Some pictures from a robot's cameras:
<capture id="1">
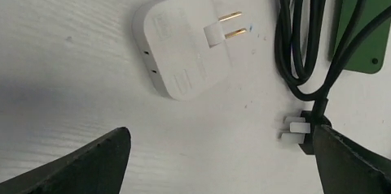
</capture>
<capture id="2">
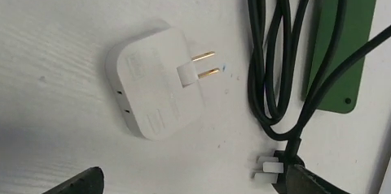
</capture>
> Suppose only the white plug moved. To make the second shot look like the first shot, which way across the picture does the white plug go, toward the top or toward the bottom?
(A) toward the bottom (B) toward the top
B
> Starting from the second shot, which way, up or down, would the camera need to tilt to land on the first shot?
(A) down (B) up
A
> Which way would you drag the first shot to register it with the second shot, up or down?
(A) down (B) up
A
